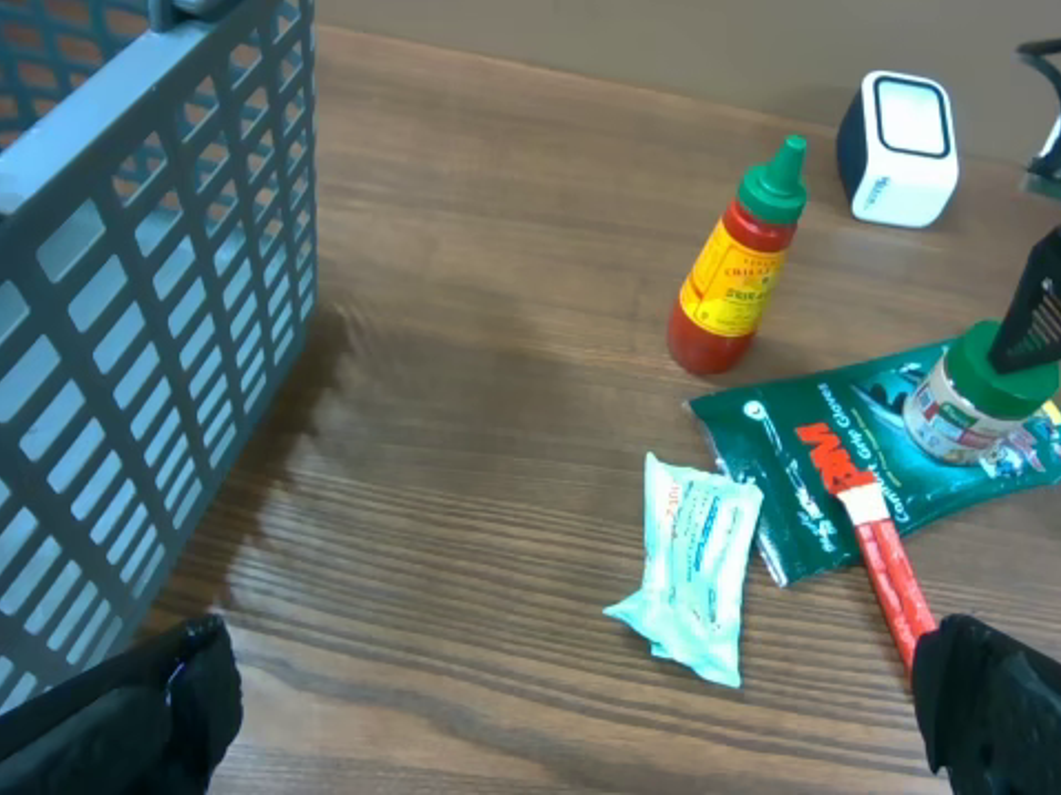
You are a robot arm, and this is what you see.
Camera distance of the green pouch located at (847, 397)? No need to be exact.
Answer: 0.52 m
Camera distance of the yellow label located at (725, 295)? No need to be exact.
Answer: 0.47 m
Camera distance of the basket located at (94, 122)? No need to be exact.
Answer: 0.19 m
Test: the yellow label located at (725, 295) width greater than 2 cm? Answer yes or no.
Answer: yes
